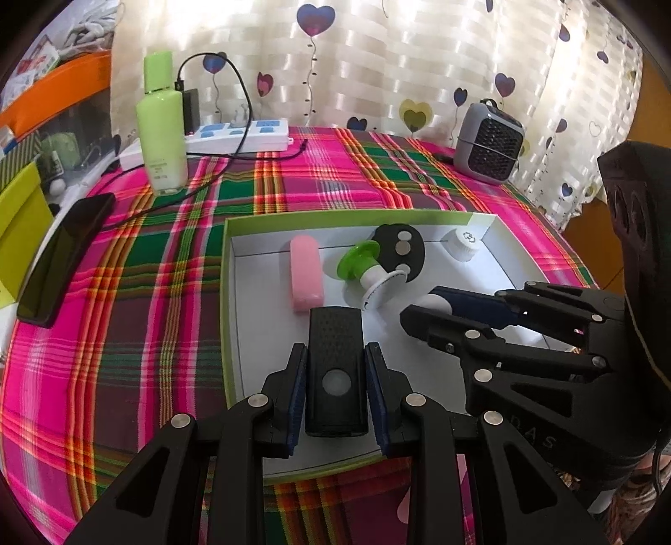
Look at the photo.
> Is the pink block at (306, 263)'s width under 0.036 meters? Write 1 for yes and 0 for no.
1
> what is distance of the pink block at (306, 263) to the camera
14.9 centimeters.
